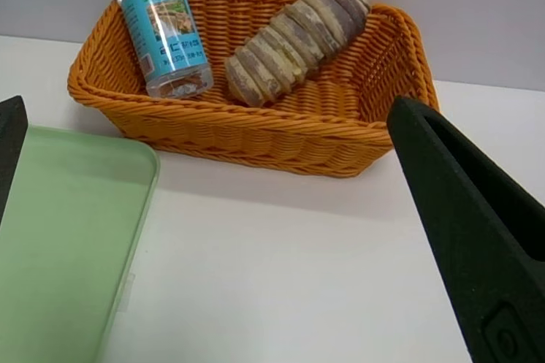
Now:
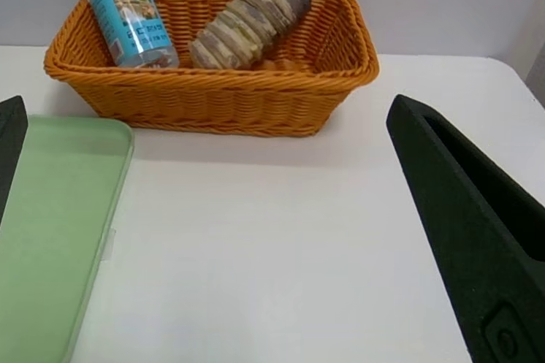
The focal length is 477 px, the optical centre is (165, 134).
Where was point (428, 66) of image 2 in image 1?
[486, 99]
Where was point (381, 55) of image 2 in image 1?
[434, 81]
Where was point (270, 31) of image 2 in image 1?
[317, 54]
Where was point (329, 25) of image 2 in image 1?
[382, 50]
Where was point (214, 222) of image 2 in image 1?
[240, 273]
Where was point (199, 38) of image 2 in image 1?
[237, 56]
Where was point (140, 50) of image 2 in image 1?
[173, 68]
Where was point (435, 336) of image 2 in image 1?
out of view
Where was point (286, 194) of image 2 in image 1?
[320, 246]
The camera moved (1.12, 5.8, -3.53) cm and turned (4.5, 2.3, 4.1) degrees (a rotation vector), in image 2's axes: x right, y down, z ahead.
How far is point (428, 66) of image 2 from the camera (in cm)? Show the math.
Match in image 1: (486, 99)
Lens distortion: small
Corrected for the turn = (486, 99) rotated by (-4.5, -2.3, -4.1) degrees = (456, 115)
Shift in y = 115 - 66 = 49 px
Pixels from centre = 115 - 134 = -19 px
Depth = (focal length * move down - pixels from centre * move ahead) / shift = (477 * 5.8 - (-19) * (-3.53)) / 49 = (2766.6 - 67.07) / 49 = 2699.53 / 49 = 55.1 cm
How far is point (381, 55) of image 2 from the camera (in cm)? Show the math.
Match in image 1: (434, 81)
Lens distortion: small
Corrected for the turn = (434, 81) rotated by (-4.5, -2.3, -4.1) degrees = (405, 102)
Shift in y = 102 - 55 = 47 px
Pixels from centre = 102 - 134 = -32 px
Depth = (focal length * move down - pixels from centre * move ahead) / shift = (477 * 5.8 - (-32) * (-3.53)) / 47 = (2766.6 - 112.96) / 47 = 2653.64 / 47 = 56.5 cm
